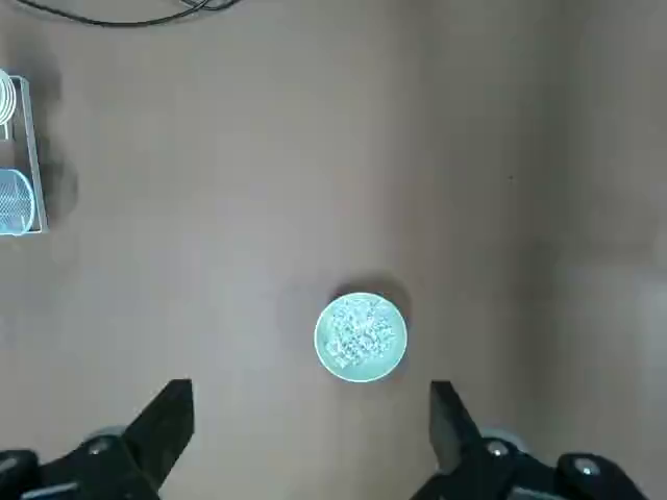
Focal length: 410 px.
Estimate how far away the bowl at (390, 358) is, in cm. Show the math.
Physical size ≈ 13.8 cm
Opposite edges: (314, 337), (406, 337)
Apparent size = 406 − 314 = 92 px
Distance from the camera = focal length × physical size / apparent size = 410 × 13.8 / 92 = 61.5 cm
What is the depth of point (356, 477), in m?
0.67
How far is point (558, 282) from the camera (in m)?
0.64
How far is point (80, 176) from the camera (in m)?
0.62
